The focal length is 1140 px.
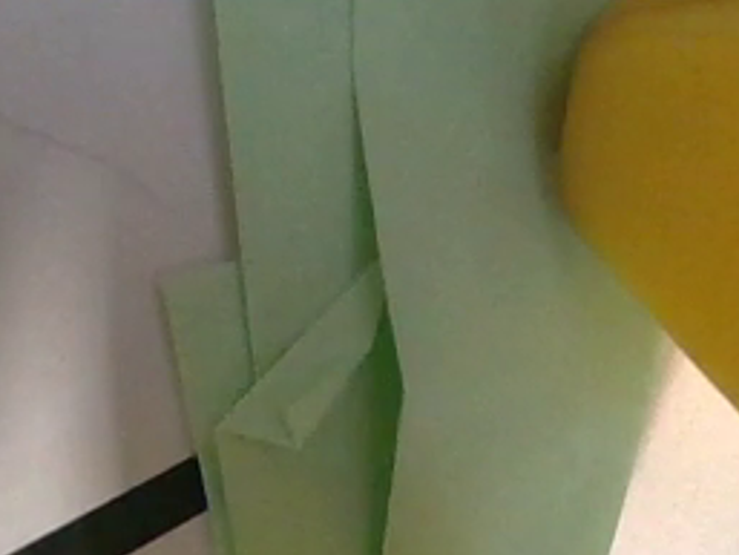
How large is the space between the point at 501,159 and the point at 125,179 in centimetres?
2.8

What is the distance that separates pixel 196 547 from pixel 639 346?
4.1 centimetres

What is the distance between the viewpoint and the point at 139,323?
0.236ft

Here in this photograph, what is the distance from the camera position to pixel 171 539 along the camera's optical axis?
7.6 centimetres

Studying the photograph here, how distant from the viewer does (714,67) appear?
0.069m

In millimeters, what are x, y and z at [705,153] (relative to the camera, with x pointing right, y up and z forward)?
(22, 8, 71)

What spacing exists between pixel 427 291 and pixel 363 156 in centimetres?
1.1

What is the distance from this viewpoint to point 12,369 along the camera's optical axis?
68mm

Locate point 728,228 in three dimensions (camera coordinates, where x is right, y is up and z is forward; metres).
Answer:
(0.023, 0.003, 0.071)

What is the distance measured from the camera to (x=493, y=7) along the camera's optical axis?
0.269 ft

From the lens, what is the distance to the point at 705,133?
0.232ft

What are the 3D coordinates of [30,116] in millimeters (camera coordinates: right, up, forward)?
(-19, 9, 67)

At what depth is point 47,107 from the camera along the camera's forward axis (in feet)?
0.220

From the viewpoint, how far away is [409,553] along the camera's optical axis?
3.35 inches

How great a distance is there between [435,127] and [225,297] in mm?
19

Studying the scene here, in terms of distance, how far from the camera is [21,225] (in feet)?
0.221

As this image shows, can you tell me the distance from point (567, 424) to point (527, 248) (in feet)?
0.052
